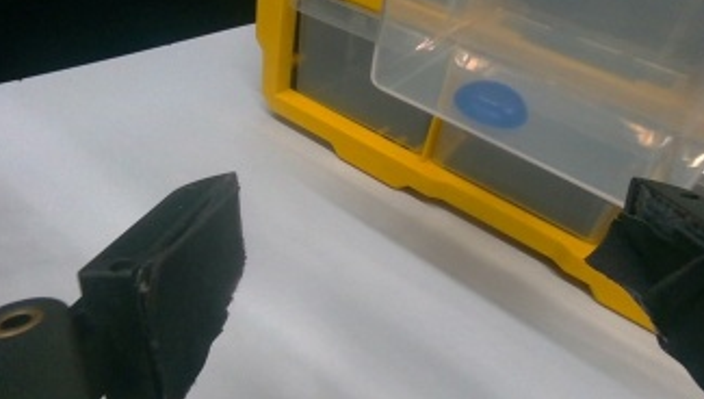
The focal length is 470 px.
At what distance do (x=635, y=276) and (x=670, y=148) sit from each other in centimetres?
7.2

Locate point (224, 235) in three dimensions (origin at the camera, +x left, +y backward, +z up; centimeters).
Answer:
(2.3, -8.6, -0.6)

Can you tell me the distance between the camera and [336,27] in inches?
11.93

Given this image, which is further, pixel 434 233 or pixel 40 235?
pixel 434 233

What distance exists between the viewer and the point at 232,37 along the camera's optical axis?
46.3 centimetres

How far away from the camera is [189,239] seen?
75mm

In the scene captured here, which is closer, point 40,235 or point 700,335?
point 700,335

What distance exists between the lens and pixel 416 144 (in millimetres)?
308

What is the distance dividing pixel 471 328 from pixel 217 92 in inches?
10.53

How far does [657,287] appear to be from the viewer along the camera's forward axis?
8.0 centimetres

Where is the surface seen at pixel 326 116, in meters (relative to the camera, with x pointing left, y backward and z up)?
(0.018, -0.335, 0.060)

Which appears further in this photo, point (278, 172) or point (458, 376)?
point (278, 172)

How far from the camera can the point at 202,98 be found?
0.371 meters

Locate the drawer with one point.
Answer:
[596,57]

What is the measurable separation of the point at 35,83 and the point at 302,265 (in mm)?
254

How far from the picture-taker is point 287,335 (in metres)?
0.226

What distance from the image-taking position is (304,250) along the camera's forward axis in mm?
267

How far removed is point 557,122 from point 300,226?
16.6 centimetres
